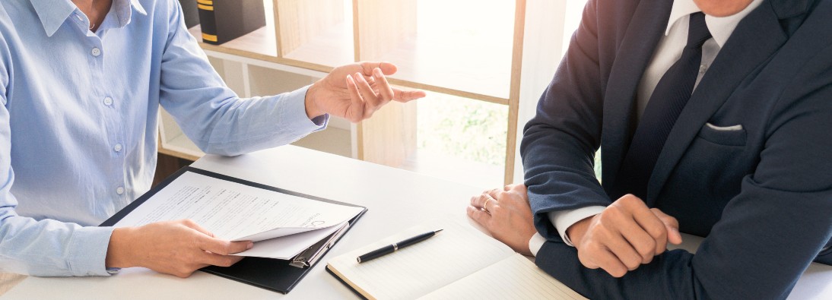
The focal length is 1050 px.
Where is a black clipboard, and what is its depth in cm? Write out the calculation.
Position in the image: (246, 266)
Opposite edges: (136, 199), (313, 266)
Apparent span = √((313 − 136)² + (266 − 199)²) = 189 px
Physical span ≈ 26.4 cm
Distance from the camera = focal length × physical span / apparent span = 1050 × 26.4 / 189 = 146.7 cm
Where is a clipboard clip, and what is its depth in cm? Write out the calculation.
Position in the image: (317, 249)
Opposite edges: (292, 266), (348, 226)
Apparent span = √((348 − 292)² + (266 − 226)²) = 69 px
Physical span ≈ 9.8 cm
Distance from the camera = focal length × physical span / apparent span = 1050 × 9.8 / 69 = 149.1 cm
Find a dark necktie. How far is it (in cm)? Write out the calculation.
Position in the image: (662, 112)
Opposite edges: (620, 195), (704, 14)
Apparent span = √((704 − 620)² + (195 − 14)²) = 200 px
Physical span ≈ 28.7 cm
Distance from the camera = focal length × physical span / apparent span = 1050 × 28.7 / 200 = 150.7 cm
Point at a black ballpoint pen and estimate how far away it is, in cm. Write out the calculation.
Position in the image: (395, 247)
Opposite edges: (357, 260), (441, 230)
Apparent span = √((441 − 357)² + (260 − 230)²) = 89 px
Physical span ≈ 12.5 cm
Distance from the camera = focal length × physical span / apparent span = 1050 × 12.5 / 89 = 147.5 cm
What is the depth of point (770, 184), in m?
1.30
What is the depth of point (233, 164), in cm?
177.1
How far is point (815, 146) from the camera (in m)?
1.28
